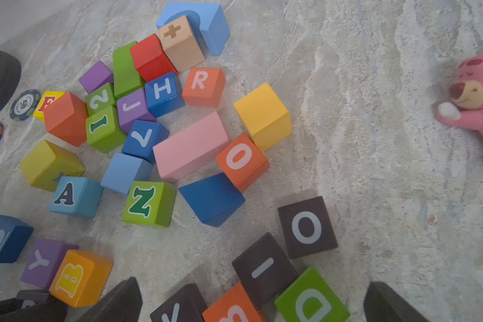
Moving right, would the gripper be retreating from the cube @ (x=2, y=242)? yes
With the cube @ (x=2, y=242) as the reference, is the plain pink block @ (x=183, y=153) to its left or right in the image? right
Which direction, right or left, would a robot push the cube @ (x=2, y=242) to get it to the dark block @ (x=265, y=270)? right
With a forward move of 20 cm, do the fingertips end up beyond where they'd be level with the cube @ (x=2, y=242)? yes
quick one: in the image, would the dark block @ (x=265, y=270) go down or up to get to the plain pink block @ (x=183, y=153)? up
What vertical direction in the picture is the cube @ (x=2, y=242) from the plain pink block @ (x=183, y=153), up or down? down
